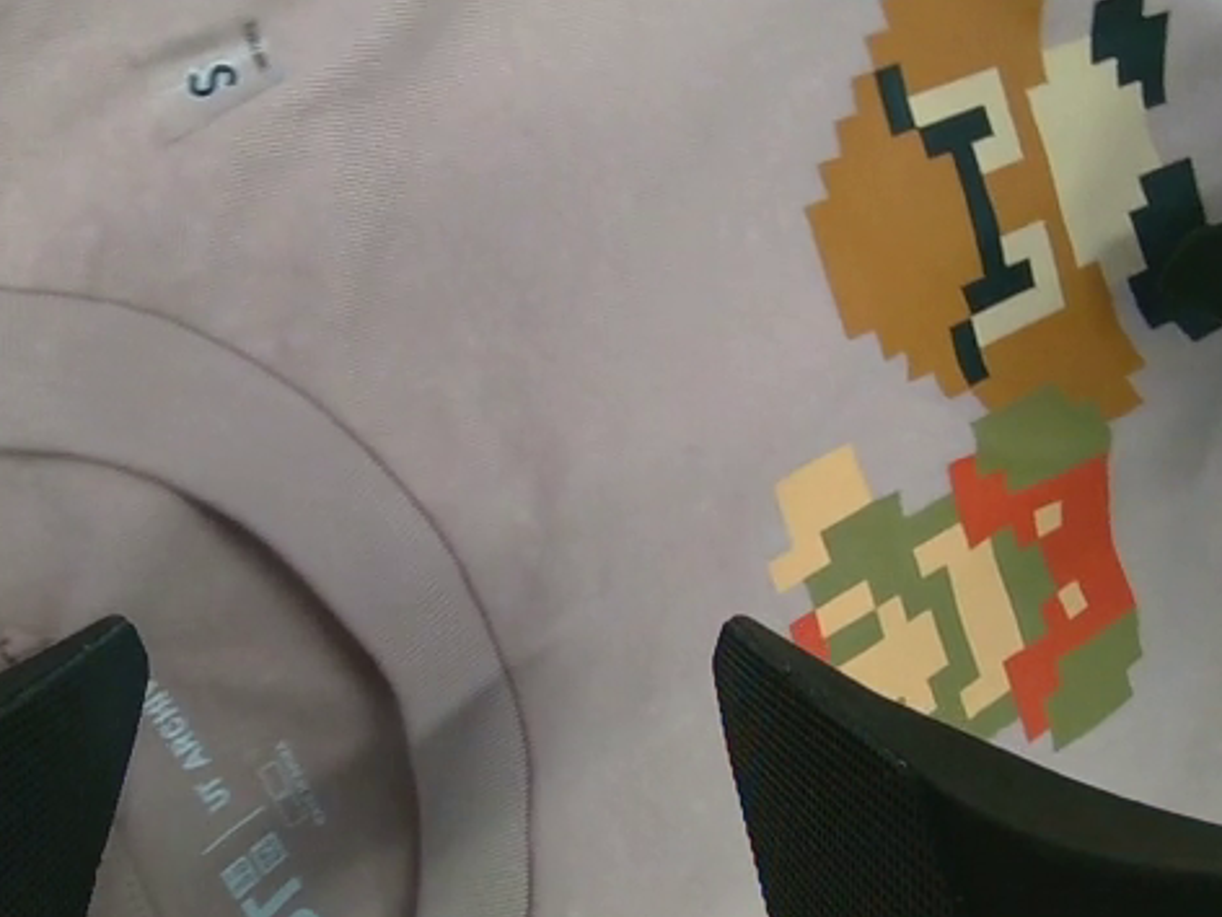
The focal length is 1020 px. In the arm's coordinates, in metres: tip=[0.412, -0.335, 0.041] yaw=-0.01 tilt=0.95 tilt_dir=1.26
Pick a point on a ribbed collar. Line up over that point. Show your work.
Ribbed collar: pixel (405, 633)
Spot straight below the gripper: (378, 628)
Error right in the image ≈ 0.005 m
Error up in the image ≈ -0.001 m
Image right, in the arm's axes = (cos(yaw), sin(yaw)) = (cos(-0.01), sin(-0.01)) = (1.000, -0.010)
Image up, in the arm's axes = (-sin(yaw), cos(yaw)) = (0.010, 1.000)
Move = error right * image right + error up * image up = 0.005 * (1.000, -0.010) + (-0.001) * (0.010, 1.000) = (0.005, -0.001) m
Goal = tip + move = (0.412, -0.335) + (0.005, -0.001) = (0.417, -0.336) m
Distance to move = sqrt(0.005^2 + (-0.001)^2) = 0.005 m
Lined up before the move (within 0.02 m)? 0.005 < 0.02, so yes
